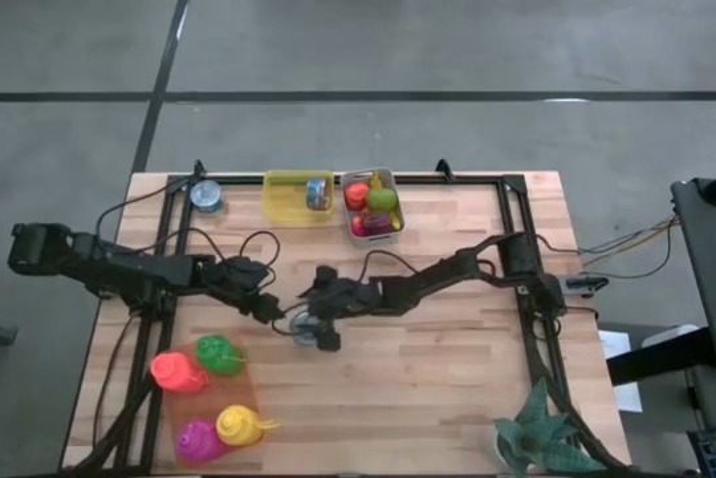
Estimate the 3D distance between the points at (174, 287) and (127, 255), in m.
0.11
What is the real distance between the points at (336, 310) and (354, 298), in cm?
10.1
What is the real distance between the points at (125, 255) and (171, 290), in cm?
11.8
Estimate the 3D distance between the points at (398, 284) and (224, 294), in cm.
35.9
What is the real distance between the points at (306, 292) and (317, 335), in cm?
11.0
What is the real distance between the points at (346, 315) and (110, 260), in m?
0.47
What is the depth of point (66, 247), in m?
0.75
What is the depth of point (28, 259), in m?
0.68
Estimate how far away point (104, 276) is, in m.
0.82
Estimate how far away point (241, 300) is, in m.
0.91
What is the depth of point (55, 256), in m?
0.72
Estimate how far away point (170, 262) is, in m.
0.81
